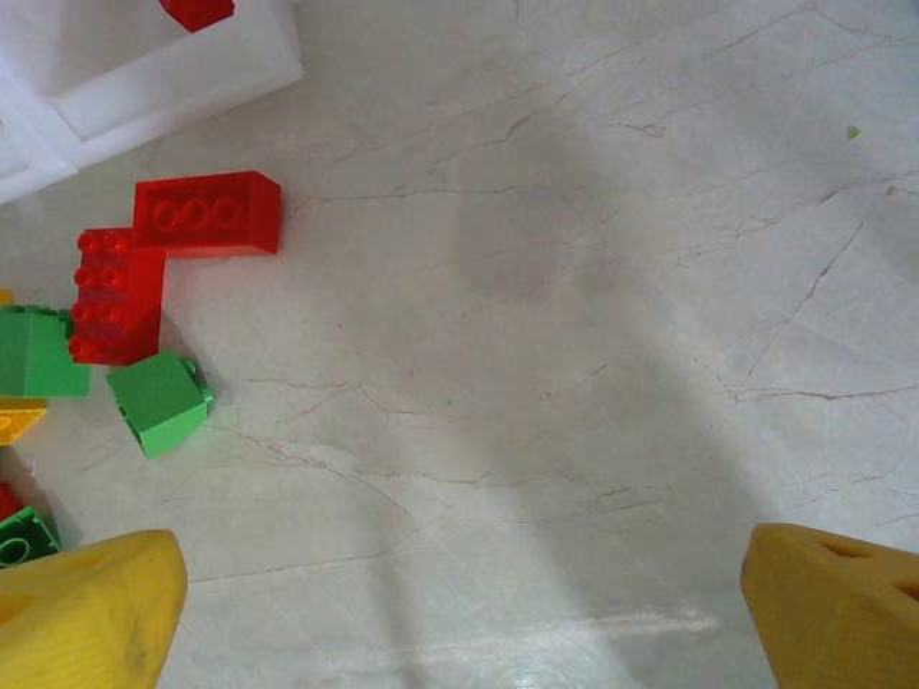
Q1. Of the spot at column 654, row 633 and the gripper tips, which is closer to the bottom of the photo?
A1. the spot at column 654, row 633

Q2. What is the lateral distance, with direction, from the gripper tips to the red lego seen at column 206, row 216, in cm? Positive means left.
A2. 10.8

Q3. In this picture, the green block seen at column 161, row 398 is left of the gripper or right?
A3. left

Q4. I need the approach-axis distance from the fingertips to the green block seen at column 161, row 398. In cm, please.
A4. 13.6

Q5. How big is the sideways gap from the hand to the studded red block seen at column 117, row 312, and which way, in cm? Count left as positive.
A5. 15.2

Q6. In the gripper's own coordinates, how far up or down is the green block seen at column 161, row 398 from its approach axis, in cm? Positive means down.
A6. 5.3

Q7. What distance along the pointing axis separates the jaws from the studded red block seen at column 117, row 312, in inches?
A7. 6.4

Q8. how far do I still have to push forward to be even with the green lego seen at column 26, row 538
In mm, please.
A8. 132

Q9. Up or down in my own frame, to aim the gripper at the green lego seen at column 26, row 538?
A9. down

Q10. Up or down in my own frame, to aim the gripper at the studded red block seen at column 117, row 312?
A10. down

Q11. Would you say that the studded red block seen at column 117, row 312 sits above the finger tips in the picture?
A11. yes

